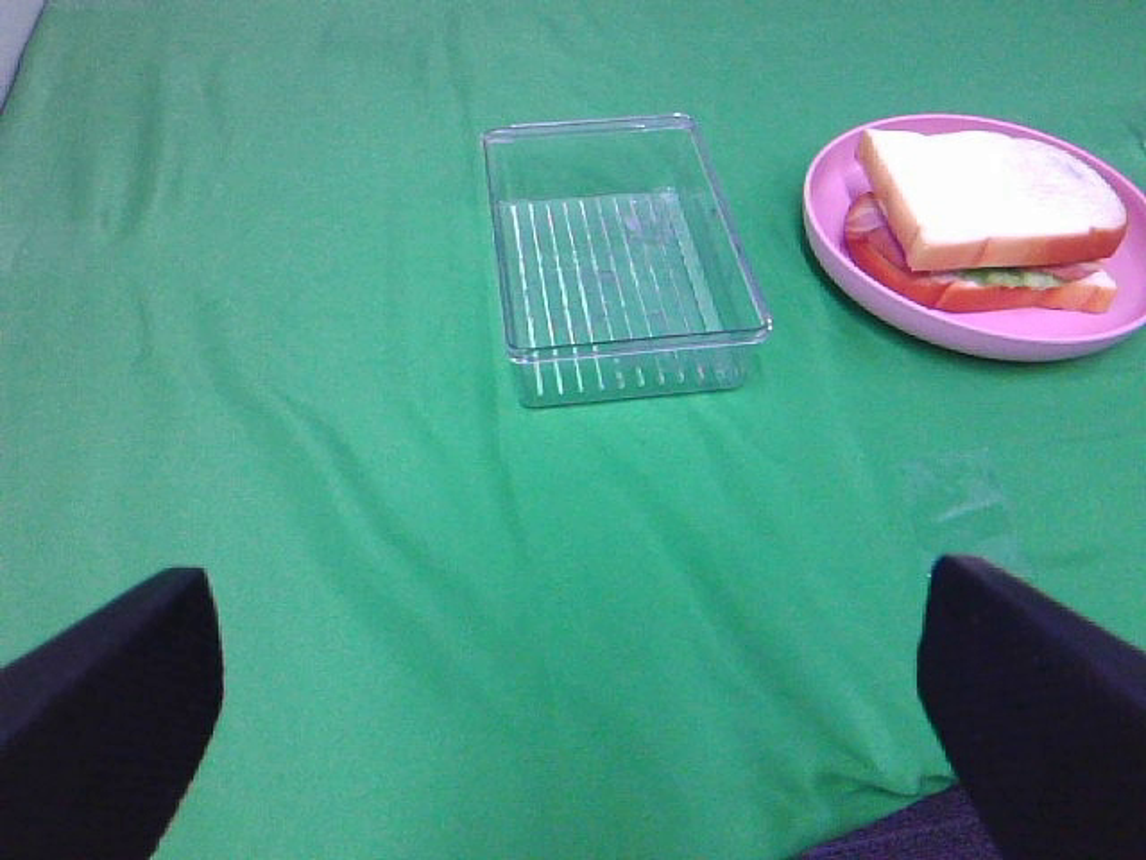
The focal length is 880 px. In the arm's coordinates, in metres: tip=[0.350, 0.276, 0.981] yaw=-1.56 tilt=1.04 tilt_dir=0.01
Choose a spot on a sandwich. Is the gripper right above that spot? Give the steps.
Sandwich: at (973, 219)
Spot straight below the gripper: below the picture
Gap right in the picture ≈ 0.226 m
Gap up in the picture ≈ 0.323 m
Picture right, in the arm's axes = (cos(yaw), sin(yaw)) = (cos(-1.56), sin(-1.56)) = (0.011, -1.000)
Picture up, in the arm's axes = (-sin(yaw), cos(yaw)) = (1.000, 0.011)
Move = gap right × picture right + gap up × picture up = 0.226 × (0.011, -1.000) + 0.323 × (1.000, 0.011) = (0.325, -0.222) m
New position = tip + move = (0.350, 0.276) + (0.325, -0.222) = (0.675, 0.054) m
Length of the move = √(0.325² + (-0.222)²) = 0.394 m
Lined up (within 0.02 m)? 0.394 ≥ 0.02, so no
